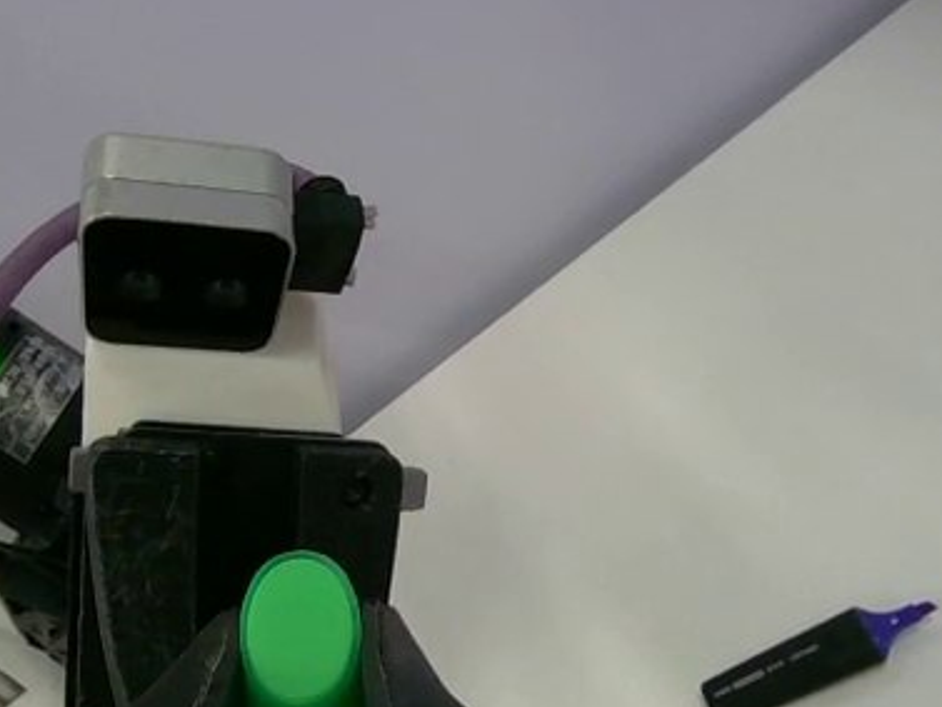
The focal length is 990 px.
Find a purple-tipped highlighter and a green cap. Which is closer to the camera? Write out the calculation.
Purple-tipped highlighter: at (853, 643), depth ≈ 40.3 cm
Green cap: at (298, 618), depth ≈ 12.3 cm
Depths: 12.3 < 40.3
Answer: green cap
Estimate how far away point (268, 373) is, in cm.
22.3
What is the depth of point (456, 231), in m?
0.71
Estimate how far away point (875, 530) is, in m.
0.44
